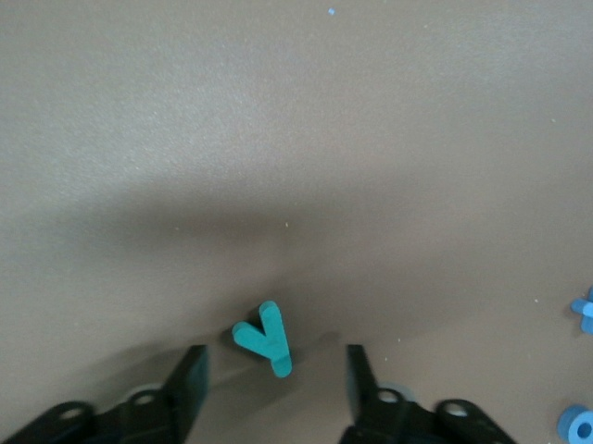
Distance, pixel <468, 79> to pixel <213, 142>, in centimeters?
13

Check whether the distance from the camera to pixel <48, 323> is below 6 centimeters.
no

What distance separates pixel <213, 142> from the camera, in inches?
6

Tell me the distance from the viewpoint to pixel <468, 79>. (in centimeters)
18

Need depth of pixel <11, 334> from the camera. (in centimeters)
14

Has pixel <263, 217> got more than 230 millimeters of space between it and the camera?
no

